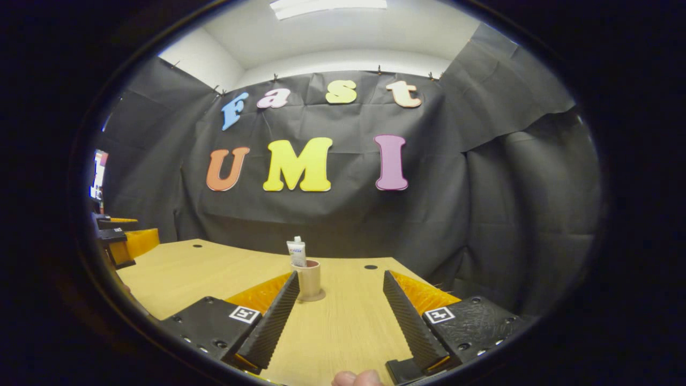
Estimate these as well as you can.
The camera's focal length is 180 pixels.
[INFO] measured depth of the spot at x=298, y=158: 84 cm
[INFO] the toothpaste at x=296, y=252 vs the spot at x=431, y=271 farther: The spot at x=431, y=271
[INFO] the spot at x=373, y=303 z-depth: 35 cm
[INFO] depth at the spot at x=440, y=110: 86 cm
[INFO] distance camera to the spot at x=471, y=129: 69 cm
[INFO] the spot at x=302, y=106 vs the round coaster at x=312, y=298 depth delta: 55 cm
